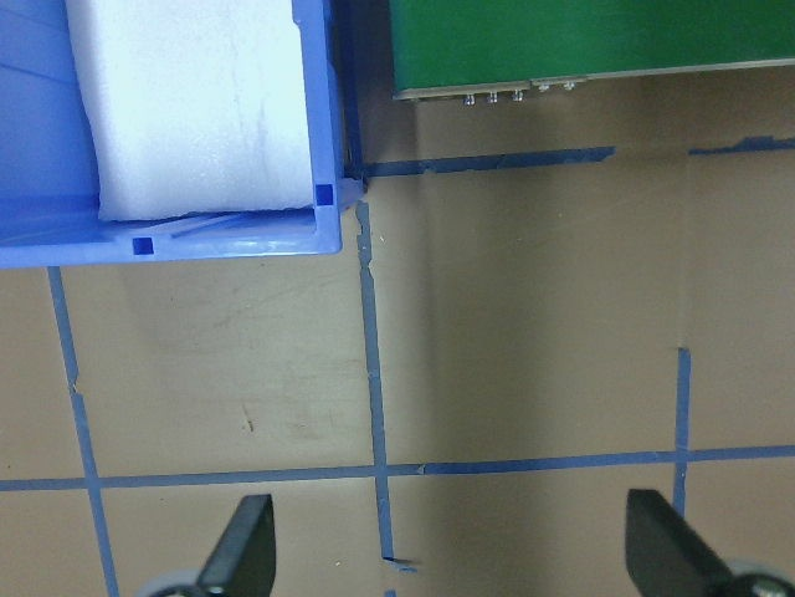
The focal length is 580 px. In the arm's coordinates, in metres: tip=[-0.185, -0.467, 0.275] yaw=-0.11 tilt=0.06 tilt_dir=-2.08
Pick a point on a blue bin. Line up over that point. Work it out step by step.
Blue bin: at (51, 226)
Spot straight below the gripper: (427, 314)
Error right in the image ~ -0.234 m
Error up in the image ~ 0.075 m
Image right, in the arm's axes = (cos(yaw), sin(yaw)) = (cos(-0.11), sin(-0.11)) = (0.994, -0.110)
Image up, in the arm's axes = (-sin(yaw), cos(yaw)) = (0.110, 0.994)
Move = error right * image right + error up * image up = -0.234 * (0.994, -0.110) + 0.075 * (0.110, 0.994) = (-0.224, 0.100) m
Goal = tip + move = (-0.185, -0.467) + (-0.224, 0.100) = (-0.409, -0.367) m
Length of the move = sqrt((-0.224)**2 + 0.100**2) = 0.245 m
Lined up to begin with (within 0.02 m)? 0.245 >= 0.02, so no
